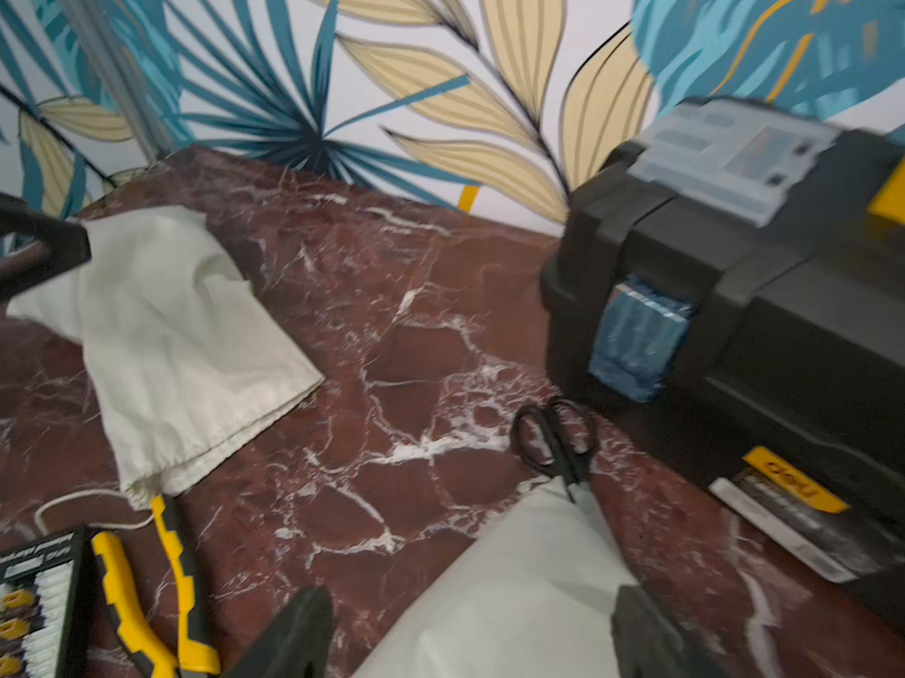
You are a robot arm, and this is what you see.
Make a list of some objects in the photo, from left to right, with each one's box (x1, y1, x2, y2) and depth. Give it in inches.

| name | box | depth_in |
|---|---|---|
| white cloth | [7, 206, 323, 509] | 14.3 |
| black scissors | [510, 396, 598, 501] | 14.0 |

